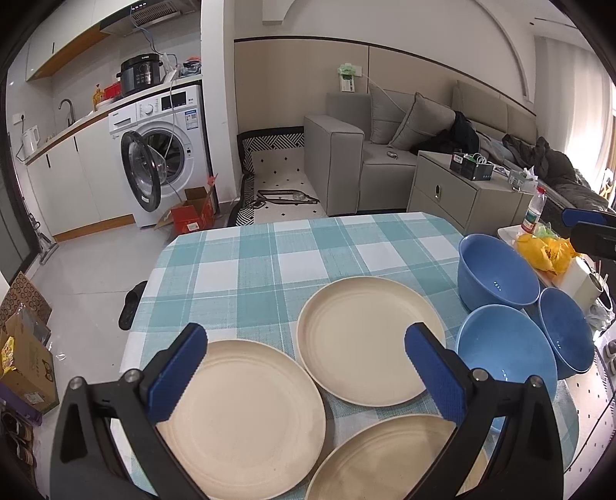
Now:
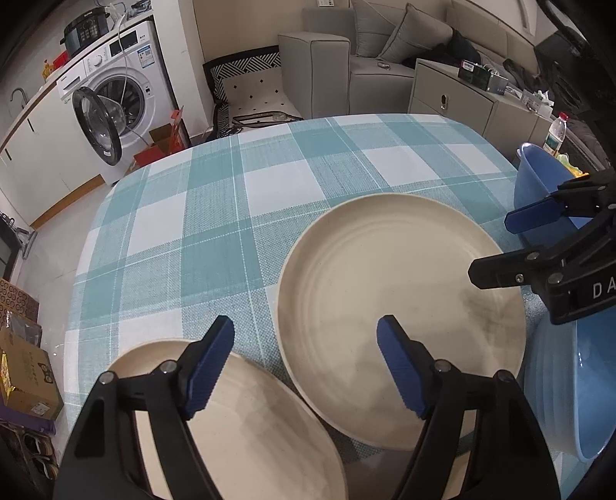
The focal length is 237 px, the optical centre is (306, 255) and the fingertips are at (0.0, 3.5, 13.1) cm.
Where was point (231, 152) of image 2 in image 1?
[269, 237]
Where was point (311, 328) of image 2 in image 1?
[313, 346]
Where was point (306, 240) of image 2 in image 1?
[314, 300]
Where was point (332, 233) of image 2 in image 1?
[329, 297]
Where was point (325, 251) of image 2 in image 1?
[324, 307]
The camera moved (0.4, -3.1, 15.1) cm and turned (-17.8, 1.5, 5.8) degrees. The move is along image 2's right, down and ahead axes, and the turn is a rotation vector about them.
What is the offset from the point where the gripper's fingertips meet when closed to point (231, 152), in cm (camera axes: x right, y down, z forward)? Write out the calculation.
Match in image 1: (269, 237)
Lens distortion: too large to triangulate
Estimated depth ≈ 29.2 cm
Right of the camera ≈ -10.3 cm
Down from the camera ≈ -14.2 cm
From the fingertips = (right, down, depth) - fingertips = (-10.3, -14.2, 29.2) - (0.0, 3.5, 13.1) = (-10.3, -17.7, 16.1) cm
If I closed now, would that point be between the fingertips? no
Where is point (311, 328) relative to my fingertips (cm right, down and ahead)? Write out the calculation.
Match in image 1: (313, 346)
Lens distortion: too large to triangulate
Estimated depth ≈ 16.2 cm
Right of the camera = (x - centre x) * depth / focal length = (311 - 306) * 16.2 / 237 = 0.3 cm
Down from the camera = (y - centre y) * depth / focal length = (328 - 255) * 16.2 / 237 = 5.0 cm
From the fingertips = (right, down, depth) - fingertips = (0.3, 5.0, 16.2) - (0.0, 3.5, 13.1) = (0.3, 1.5, 3.1) cm
If I closed now, would that point be between the fingertips? no
